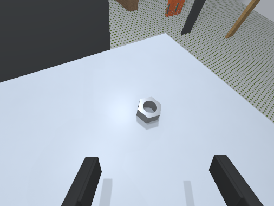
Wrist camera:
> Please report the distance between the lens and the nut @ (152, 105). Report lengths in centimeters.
23.5 centimeters
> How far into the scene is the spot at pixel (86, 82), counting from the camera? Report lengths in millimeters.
254 millimeters
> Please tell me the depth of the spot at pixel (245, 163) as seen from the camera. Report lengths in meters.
0.205 meters
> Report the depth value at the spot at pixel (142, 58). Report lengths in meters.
0.318 meters
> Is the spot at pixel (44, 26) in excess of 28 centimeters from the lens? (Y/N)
Y
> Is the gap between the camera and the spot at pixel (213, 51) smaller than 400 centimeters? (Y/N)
Y
